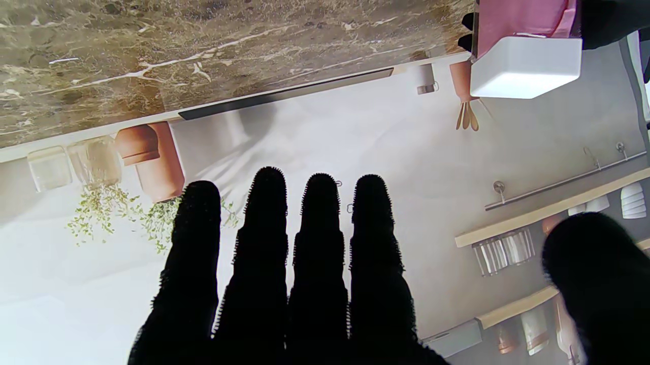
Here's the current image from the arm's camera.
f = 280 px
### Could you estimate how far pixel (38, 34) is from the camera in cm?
21.7 centimetres

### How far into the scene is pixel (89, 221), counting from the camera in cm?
54.4 centimetres

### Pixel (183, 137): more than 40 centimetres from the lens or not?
yes

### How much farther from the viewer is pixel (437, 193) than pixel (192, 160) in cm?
10.4 centimetres

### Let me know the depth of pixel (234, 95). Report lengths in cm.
51.1 centimetres

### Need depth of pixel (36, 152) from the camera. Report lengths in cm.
51.7 centimetres

